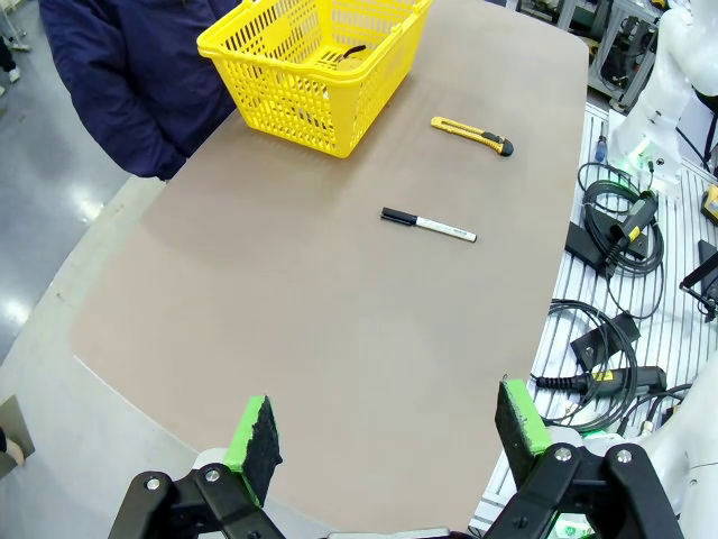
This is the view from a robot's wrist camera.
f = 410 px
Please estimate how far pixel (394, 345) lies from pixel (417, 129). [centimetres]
36.7 centimetres.
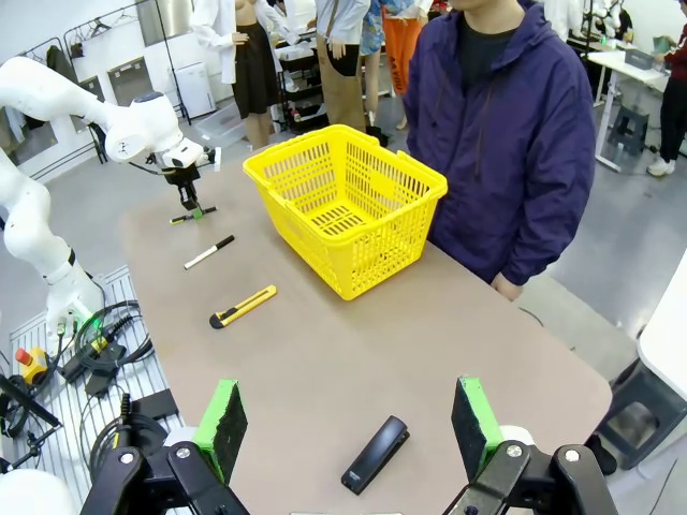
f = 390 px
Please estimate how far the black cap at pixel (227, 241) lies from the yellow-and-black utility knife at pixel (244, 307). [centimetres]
22.1 centimetres.
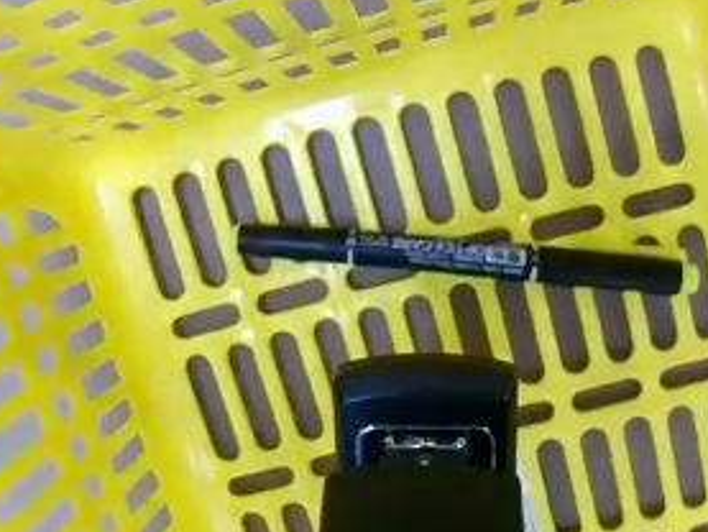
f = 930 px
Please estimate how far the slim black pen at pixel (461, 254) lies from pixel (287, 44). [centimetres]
8.2 centimetres.
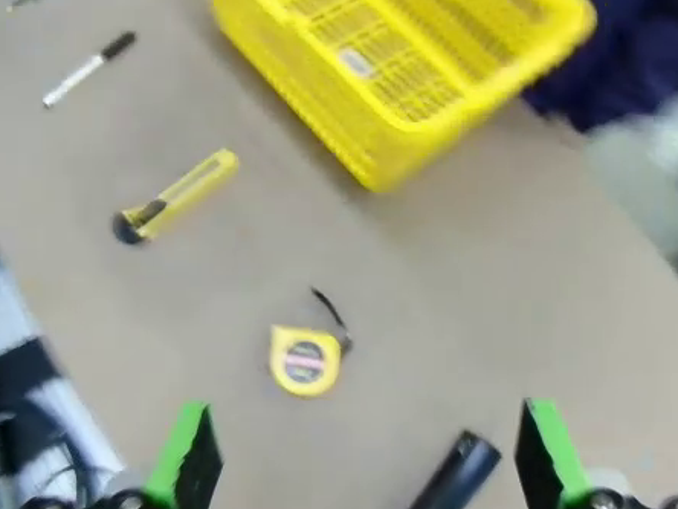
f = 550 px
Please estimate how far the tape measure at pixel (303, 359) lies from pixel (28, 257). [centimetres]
30.3 centimetres.
